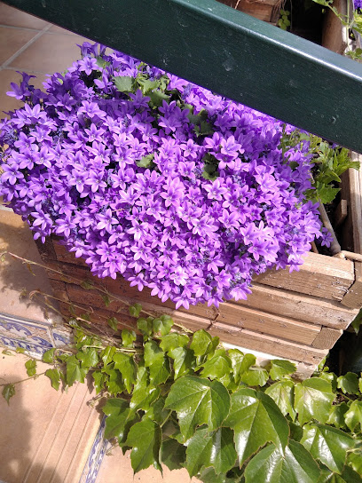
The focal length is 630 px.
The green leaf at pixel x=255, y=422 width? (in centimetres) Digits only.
7.7
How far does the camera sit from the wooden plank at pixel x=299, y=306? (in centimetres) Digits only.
88.5
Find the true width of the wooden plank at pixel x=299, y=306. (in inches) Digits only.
1.4
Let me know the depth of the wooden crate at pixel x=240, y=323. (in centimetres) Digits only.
95.4
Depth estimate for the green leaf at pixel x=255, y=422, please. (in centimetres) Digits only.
83.3
